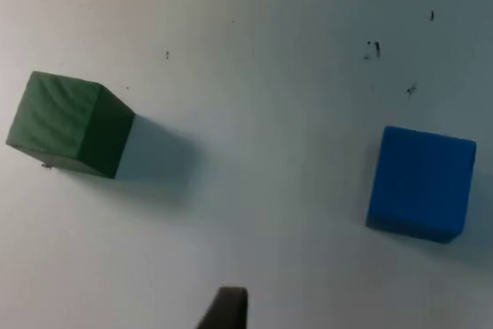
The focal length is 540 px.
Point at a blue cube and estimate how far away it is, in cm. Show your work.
Location: (422, 183)
Opposite edges: (375, 176), (468, 194)
Apparent span = sqrt((468 - 375)^2 + (194 - 176)^2) = 95 px
Physical span ≈ 4.8 cm
Distance = focal length * physical span / apparent span = 540 * 4.8 / 95 = 27.3 cm
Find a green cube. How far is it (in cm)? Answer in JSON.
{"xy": [68, 124], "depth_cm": 32.8}
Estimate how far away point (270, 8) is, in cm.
38.6
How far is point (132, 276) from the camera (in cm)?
35.1
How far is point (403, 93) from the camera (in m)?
0.354
